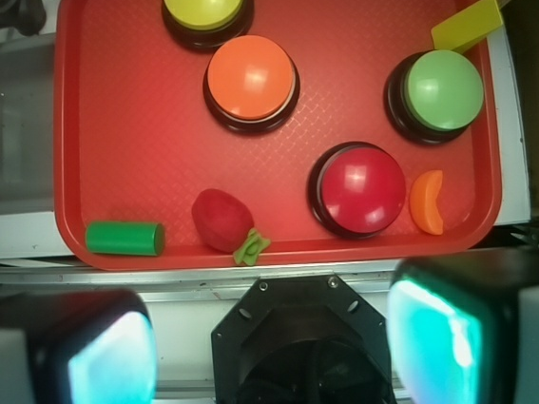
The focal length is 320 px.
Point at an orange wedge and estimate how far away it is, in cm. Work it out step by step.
Pixel: (427, 203)
Edge pixels: (425, 172), (427, 233)
Size in the image = sqrt((427 - 425)**2 + (233 - 172)**2) = 61 px
Physical size ~ 5.6 cm
Distance = focal length * physical size / size in the image = 320 * 5.6 / 61 = 29.4 cm
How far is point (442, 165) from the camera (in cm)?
29.6
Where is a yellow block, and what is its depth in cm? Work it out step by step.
Pixel: (468, 23)
Edge pixels: (434, 48), (499, 9)
Size in the image = sqrt((499 - 434)**2 + (48 - 9)**2) = 76 px
Physical size ~ 6.4 cm
Distance = focal length * physical size / size in the image = 320 * 6.4 / 76 = 26.9 cm
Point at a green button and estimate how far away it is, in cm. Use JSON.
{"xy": [444, 91], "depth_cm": 26.0}
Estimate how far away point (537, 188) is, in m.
0.299
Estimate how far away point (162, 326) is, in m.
0.284
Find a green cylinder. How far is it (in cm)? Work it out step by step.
Pixel: (125, 238)
Edge pixels: (85, 237), (163, 239)
Size in the image = sqrt((163 - 85)**2 + (239 - 237)**2) = 78 px
Physical size ~ 6.9 cm
Distance = focal length * physical size / size in the image = 320 * 6.9 / 78 = 28.3 cm
